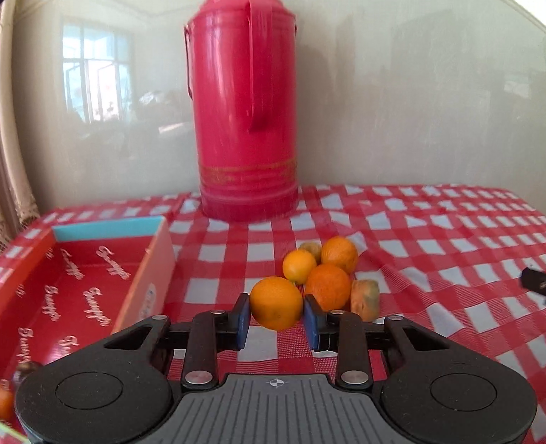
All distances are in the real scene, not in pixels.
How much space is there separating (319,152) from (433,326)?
0.372 m

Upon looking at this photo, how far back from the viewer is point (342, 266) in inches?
9.55

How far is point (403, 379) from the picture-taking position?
53 millimetres

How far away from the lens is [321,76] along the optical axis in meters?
0.420

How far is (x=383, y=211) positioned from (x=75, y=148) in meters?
0.616

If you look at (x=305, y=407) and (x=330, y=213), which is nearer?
(x=305, y=407)

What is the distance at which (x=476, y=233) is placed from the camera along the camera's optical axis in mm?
317

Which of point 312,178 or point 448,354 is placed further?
point 312,178

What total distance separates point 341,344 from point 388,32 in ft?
1.760

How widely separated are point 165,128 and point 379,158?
16.41 inches

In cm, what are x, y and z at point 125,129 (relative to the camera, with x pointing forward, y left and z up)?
(44.3, 28.8, 18.4)

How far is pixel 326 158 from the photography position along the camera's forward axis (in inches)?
19.26

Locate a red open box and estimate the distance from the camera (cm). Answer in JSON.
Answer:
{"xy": [81, 275], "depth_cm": 25.7}

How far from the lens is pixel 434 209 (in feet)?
1.262

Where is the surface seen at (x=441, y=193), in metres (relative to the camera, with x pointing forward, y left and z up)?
(0.452, -0.335, 0.062)

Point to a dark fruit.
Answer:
[25, 369]

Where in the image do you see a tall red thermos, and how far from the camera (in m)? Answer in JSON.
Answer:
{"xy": [245, 109], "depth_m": 0.295}

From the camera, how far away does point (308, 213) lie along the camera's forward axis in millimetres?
373

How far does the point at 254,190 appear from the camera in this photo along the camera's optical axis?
34.7 cm

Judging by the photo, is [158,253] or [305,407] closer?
[305,407]
